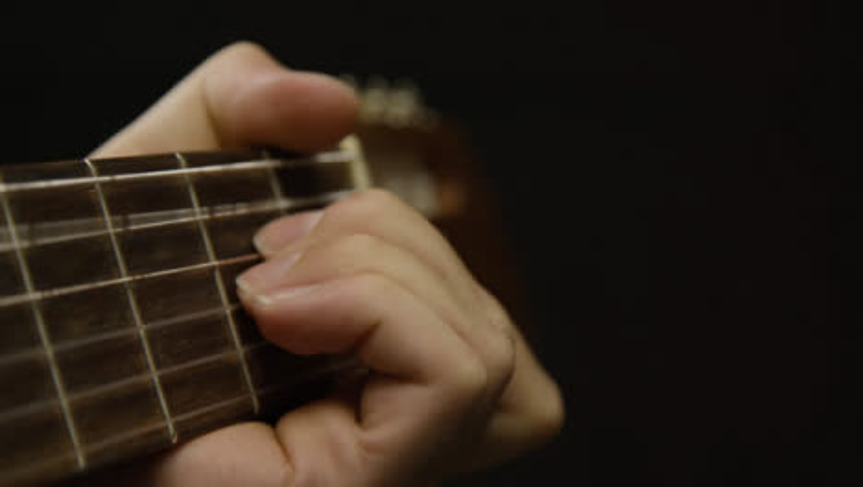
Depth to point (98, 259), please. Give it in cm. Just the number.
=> 13.9
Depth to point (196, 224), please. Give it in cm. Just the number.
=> 15.5
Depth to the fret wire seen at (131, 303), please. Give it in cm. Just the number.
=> 14.1
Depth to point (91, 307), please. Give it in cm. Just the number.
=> 13.7
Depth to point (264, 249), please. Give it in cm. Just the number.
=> 16.3
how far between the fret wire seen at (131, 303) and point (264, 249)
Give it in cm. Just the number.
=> 3.0
